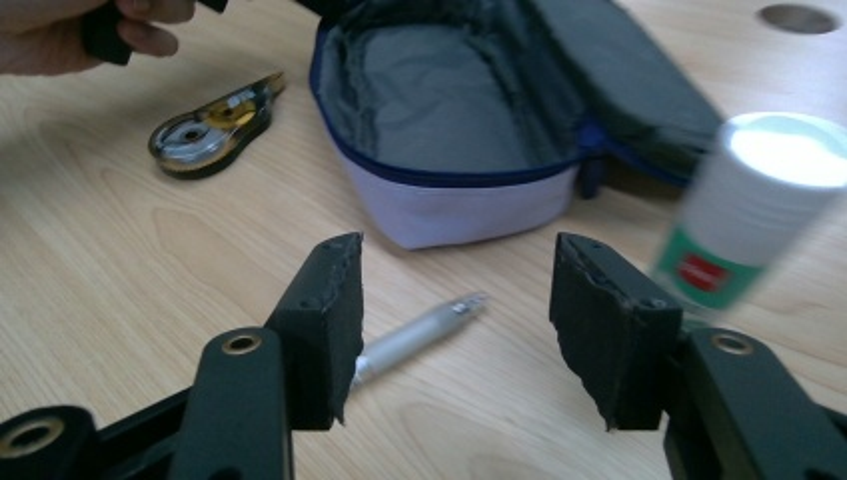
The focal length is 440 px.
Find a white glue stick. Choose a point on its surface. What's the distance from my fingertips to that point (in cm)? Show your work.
Where the fingertips would meet: pixel (457, 265), depth ≈ 11.2 cm
White glue stick: pixel (746, 213), depth ≈ 9.6 cm
Ahead = object depth - fingertip depth = 9.6 - 11.2 = -1.6 cm
Right of the fingertips ≈ 6.3 cm
Down from the fingertips ≈ -1.2 cm
Distance = sqrt(ahead^2 + right^2 + down^2) = sqrt((-1.6)^2 + 6.3^2 + (-1.2)^2) = 6.6 cm
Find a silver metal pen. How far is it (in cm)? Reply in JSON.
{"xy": [420, 333], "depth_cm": 16.7}
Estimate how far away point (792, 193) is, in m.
0.09
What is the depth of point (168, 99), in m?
0.30
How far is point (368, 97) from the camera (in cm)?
27.0
